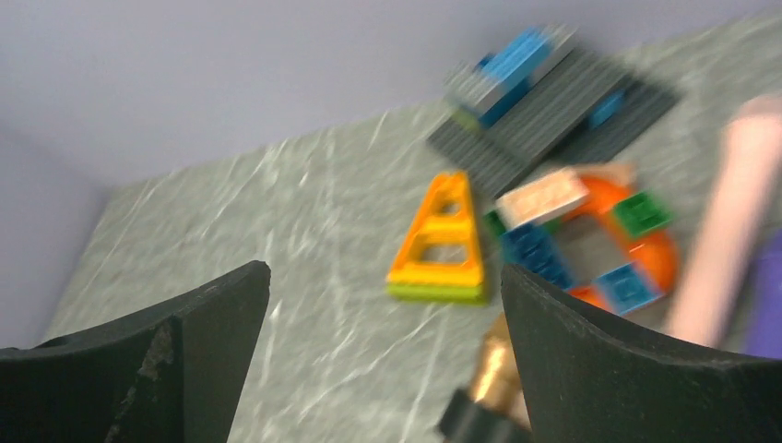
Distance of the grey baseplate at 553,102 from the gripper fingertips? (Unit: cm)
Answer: I estimate 32.7 cm.
